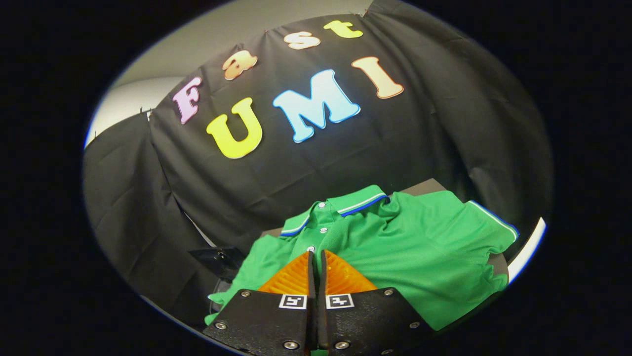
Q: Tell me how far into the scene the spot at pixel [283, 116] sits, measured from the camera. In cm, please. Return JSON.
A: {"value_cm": 70.6}
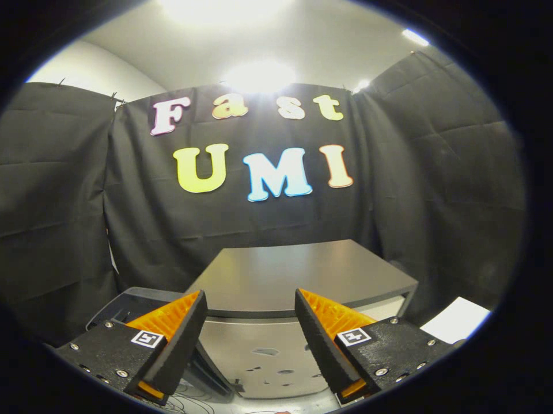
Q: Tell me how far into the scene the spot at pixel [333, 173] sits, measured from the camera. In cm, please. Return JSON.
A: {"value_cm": 103.7}
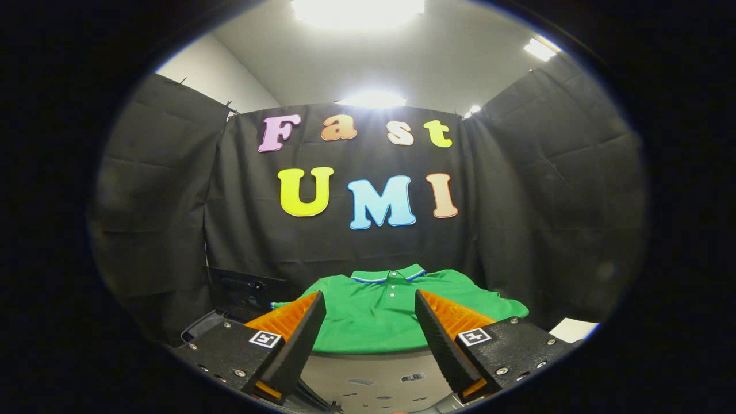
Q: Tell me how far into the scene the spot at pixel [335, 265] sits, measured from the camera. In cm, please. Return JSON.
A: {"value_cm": 93.1}
